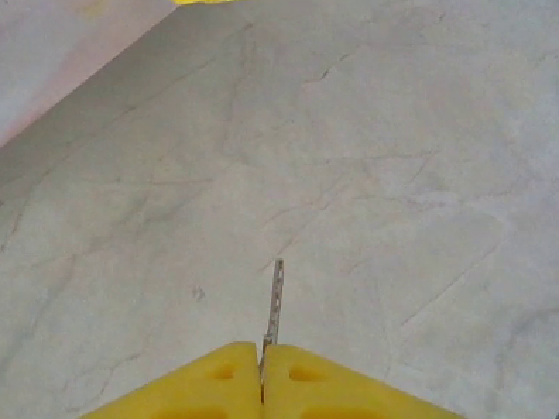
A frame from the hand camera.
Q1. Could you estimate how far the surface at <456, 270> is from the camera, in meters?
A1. Roughly 0.326 m.

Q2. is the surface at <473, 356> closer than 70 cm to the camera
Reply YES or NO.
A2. YES.

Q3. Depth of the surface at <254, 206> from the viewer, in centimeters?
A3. Roughly 27.6 cm.

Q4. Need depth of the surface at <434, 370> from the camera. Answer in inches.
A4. Roughly 11.6 in.

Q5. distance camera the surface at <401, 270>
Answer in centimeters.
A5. Roughly 30.7 cm.

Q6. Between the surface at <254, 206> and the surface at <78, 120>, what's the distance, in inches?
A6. Roughly 3.7 in.

